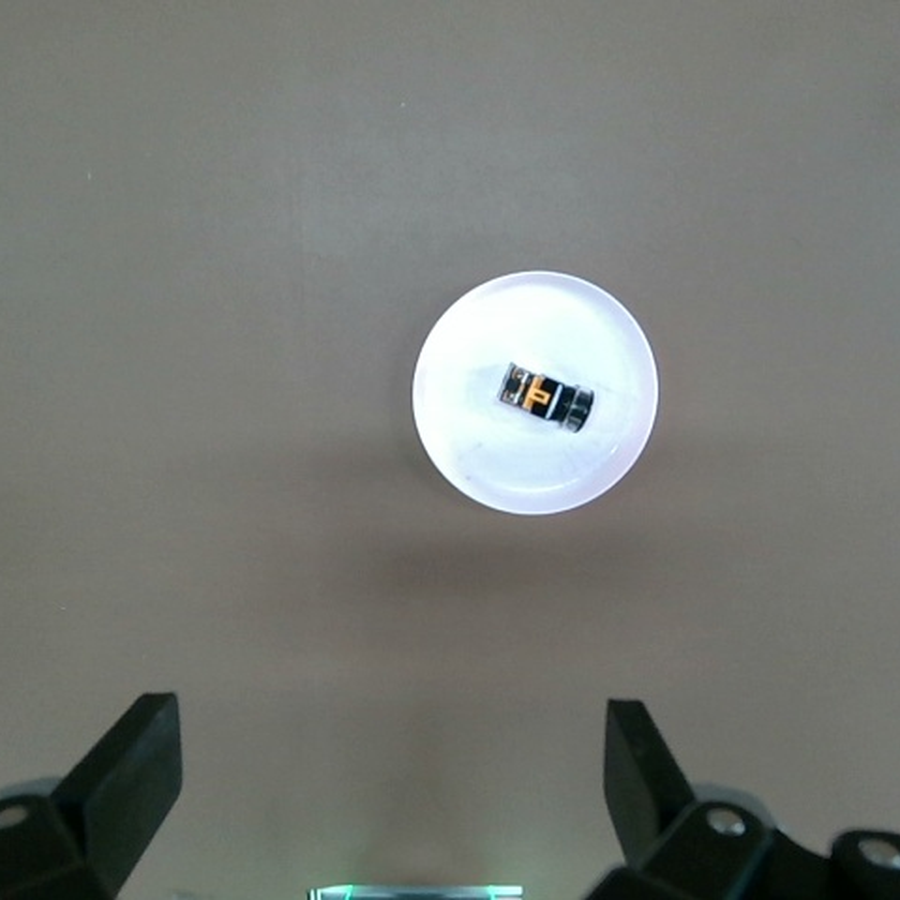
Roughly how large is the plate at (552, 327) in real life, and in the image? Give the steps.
Physical size ≈ 18.6 cm
Edge pixels: (413, 392), (657, 392)
Apparent size = 657 − 413 = 244 px
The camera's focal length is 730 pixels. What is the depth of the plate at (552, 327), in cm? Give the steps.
Distance = focal length × physical size ÷ apparent size = 730 × 18.6 ÷ 244 = 55.6 cm
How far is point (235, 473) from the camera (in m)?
0.587
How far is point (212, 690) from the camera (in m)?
0.625
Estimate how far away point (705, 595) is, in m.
0.600
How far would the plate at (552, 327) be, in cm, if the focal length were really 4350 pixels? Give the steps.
Distance = focal length × physical size ÷ apparent size = 4350 × 18.6 ÷ 244 = 331.6 cm
